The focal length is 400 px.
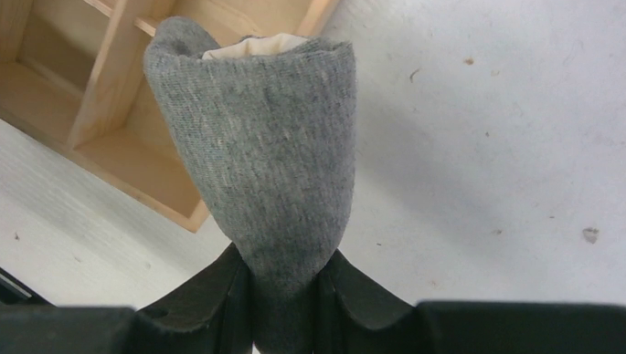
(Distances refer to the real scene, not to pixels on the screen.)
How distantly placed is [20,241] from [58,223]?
41mm

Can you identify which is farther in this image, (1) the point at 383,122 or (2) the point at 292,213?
(1) the point at 383,122

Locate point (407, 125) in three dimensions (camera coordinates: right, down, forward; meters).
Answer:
(0.054, -0.030, 0.234)

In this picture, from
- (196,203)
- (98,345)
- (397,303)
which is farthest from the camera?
(196,203)

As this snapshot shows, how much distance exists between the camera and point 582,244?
0.250m

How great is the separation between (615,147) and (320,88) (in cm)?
21.9

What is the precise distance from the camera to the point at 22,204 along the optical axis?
276mm

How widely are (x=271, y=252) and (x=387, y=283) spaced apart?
0.621 ft

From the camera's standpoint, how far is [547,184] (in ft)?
0.785

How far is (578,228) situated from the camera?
247 millimetres

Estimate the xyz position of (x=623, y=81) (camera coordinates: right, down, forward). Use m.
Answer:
(0.163, -0.050, 0.217)

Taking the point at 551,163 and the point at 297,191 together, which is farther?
the point at 551,163

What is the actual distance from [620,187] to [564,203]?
1.19 inches

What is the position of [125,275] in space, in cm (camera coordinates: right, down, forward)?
(-14.2, 7.5, 29.0)

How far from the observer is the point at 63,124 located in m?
0.209

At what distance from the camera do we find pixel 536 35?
0.212m

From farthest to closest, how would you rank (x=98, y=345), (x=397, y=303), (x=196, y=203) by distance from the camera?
(x=196, y=203) > (x=397, y=303) > (x=98, y=345)

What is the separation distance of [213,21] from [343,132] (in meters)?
0.163

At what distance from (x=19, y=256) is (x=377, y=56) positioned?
0.303 meters

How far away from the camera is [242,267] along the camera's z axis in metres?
0.102

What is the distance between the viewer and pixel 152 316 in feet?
0.218

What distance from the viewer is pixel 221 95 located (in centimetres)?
8.5
